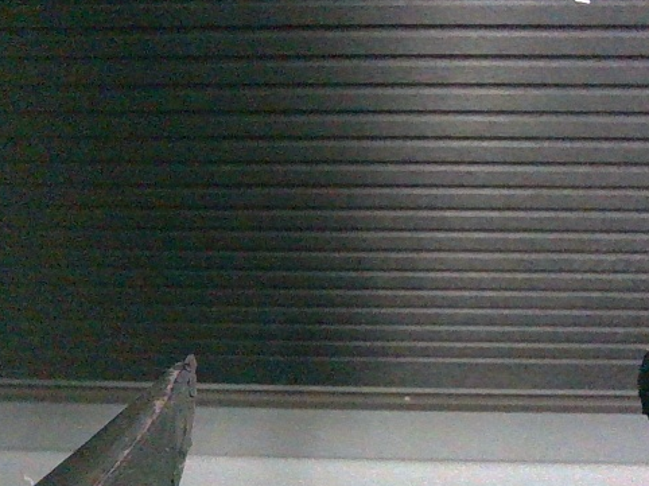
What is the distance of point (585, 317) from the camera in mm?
514

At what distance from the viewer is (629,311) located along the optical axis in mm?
507

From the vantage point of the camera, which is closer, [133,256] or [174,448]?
[174,448]

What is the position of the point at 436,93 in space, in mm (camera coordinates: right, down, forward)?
(90, -119, 428)

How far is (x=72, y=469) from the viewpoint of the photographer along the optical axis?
0.250ft

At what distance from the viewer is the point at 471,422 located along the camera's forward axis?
23.38 inches

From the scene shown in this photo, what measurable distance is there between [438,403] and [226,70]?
0.396 meters

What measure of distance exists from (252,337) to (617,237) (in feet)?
1.188

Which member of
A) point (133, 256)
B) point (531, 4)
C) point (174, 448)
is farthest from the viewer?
point (133, 256)

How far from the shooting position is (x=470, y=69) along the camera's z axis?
416 mm

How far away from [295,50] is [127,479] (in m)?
0.392

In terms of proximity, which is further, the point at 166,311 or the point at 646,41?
the point at 166,311

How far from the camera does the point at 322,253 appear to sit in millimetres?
504

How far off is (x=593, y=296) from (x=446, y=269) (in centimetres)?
14.6

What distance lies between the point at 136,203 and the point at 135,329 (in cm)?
14.2

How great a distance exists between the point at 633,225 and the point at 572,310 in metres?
0.100

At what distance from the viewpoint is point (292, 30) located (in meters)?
0.419

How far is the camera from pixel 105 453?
0.258 ft

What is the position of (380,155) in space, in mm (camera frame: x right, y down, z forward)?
(48, -73, 454)

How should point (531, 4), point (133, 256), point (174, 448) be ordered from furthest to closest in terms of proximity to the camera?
point (133, 256), point (531, 4), point (174, 448)

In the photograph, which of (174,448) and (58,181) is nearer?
(174,448)

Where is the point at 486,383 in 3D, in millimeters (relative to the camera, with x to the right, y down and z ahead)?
(172, 148, 559)

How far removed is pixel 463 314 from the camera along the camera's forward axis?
20.66 inches
